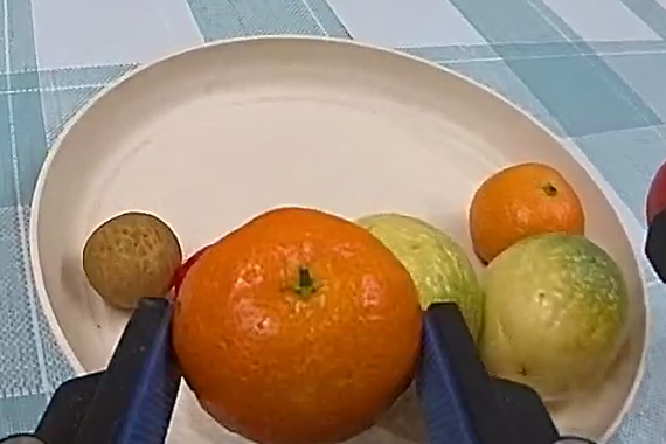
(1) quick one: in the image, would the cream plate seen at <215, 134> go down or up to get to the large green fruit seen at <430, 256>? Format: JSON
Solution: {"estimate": "down"}
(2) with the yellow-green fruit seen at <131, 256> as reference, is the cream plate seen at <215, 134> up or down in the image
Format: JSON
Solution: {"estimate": "up"}
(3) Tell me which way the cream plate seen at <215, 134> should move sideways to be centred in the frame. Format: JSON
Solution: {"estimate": "right"}
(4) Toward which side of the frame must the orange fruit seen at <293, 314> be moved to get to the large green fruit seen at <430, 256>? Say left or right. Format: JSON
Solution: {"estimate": "right"}
